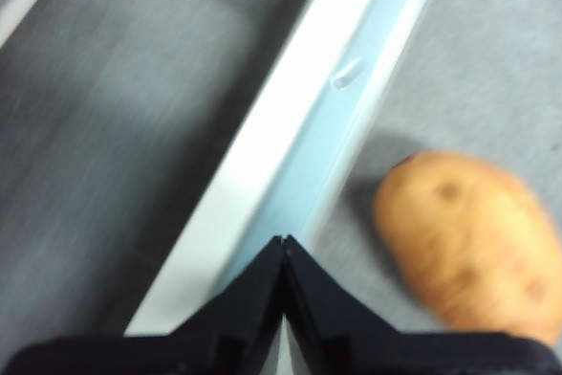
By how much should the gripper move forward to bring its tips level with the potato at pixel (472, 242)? Approx. 5 cm.
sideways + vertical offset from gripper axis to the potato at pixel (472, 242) Shift 8 cm right and 2 cm down.
